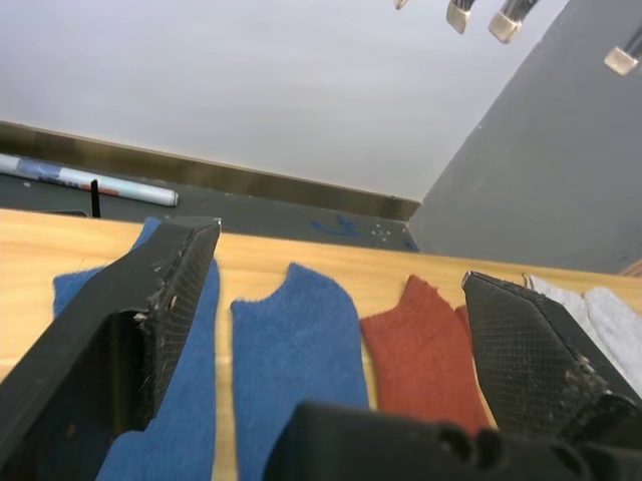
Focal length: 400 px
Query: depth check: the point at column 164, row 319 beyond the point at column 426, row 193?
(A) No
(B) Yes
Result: A
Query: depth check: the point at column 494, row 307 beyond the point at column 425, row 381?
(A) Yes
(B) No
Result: B
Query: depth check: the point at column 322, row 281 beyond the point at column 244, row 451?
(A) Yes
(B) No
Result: A
